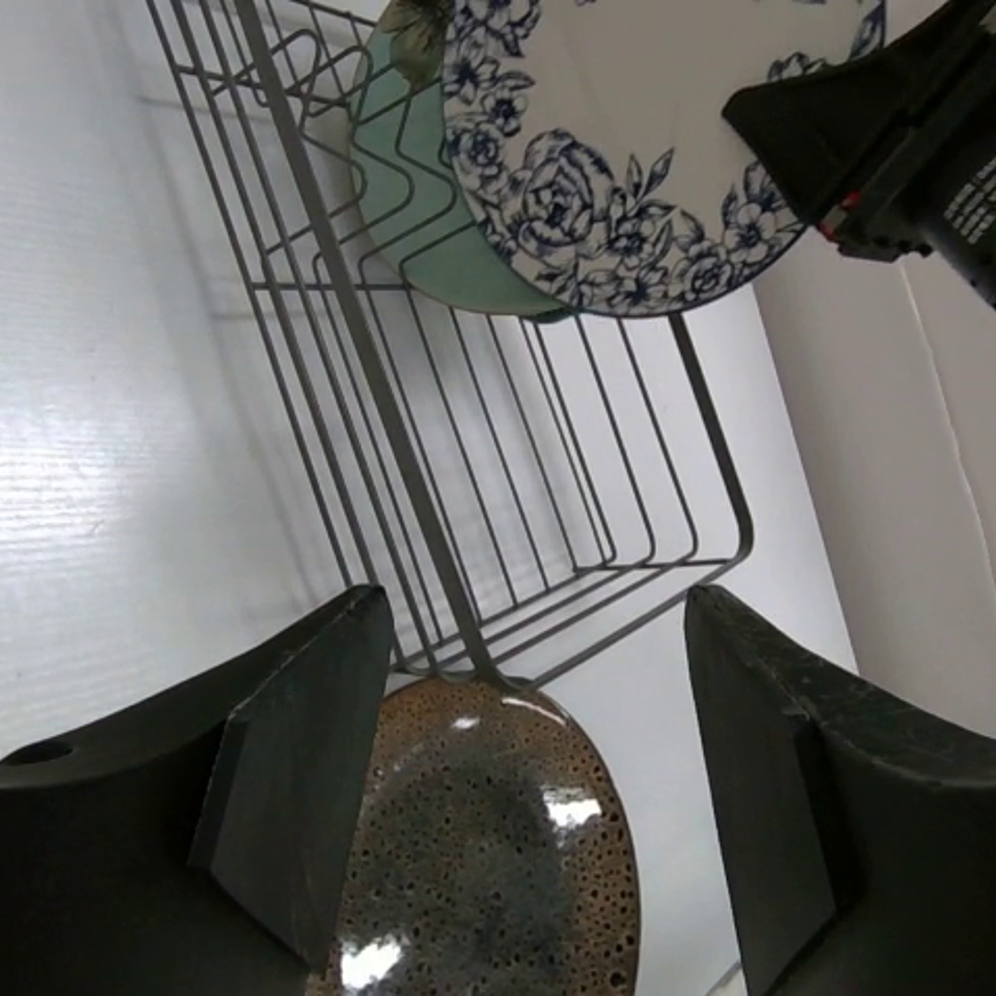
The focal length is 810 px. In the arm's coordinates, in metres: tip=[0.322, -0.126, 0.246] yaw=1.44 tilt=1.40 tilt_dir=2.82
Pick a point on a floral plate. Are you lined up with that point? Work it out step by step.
Floral plate: pixel (609, 181)
Spot straight below the gripper: (82, 738)
Offset right in the image ≈ 0.119 m
Offset up in the image ≈ 0.250 m
Image right, in the arm's axes = (cos(yaw), sin(yaw)) = (cos(1.44), sin(1.44)) = (0.130, 0.991)
Image up, in the arm's axes = (-sin(yaw), cos(yaw)) = (-0.991, 0.130)
Move = offset right · image right + offset up · image up = 0.119 · (0.130, 0.991) + 0.250 · (-0.991, 0.130) = (-0.232, 0.150) m
Goal = tip + move = (0.322, -0.126) + (-0.232, 0.150) = (0.090, 0.024) m
Distance to move = √((-0.232)² + 0.150²) = 0.276 m
Lined up (within 0.02 m)? 0.276 ≥ 0.02, so no
